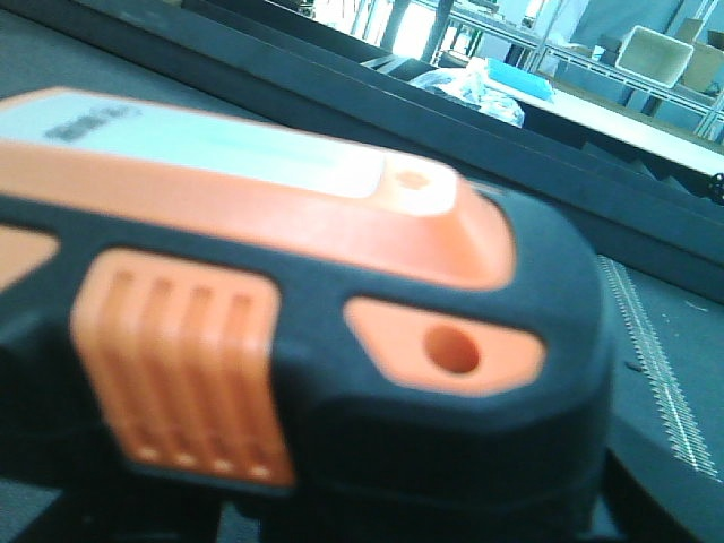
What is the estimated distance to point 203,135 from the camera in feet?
0.301

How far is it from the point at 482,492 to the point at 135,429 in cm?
4.1

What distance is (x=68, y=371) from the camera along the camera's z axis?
0.202 feet

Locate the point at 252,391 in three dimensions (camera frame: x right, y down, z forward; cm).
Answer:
(-1.2, 1.5, 6.1)

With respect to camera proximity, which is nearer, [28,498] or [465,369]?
[465,369]

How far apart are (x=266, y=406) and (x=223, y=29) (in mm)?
698

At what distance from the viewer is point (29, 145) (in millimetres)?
79

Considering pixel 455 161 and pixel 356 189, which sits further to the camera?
pixel 455 161

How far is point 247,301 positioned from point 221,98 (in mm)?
642

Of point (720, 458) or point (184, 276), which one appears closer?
point (184, 276)

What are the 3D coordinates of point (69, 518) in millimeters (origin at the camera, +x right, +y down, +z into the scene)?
(-42, 38, 82)

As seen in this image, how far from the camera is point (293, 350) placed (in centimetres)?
6.0

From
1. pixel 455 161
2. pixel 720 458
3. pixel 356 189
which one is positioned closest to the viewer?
pixel 356 189

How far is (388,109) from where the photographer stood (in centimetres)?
62.3

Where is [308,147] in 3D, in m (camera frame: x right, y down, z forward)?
(-0.009, -0.018, 0.094)

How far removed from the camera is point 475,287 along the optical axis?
7.0 centimetres

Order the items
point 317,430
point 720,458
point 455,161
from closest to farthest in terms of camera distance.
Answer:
point 317,430, point 720,458, point 455,161

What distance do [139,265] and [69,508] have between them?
42 millimetres

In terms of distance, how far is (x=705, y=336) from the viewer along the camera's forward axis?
0.536 m

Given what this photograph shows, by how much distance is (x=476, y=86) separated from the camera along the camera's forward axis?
139.8cm

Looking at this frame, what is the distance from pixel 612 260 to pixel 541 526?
0.631 meters

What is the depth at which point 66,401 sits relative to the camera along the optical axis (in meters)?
0.064

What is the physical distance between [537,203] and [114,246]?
0.062 metres
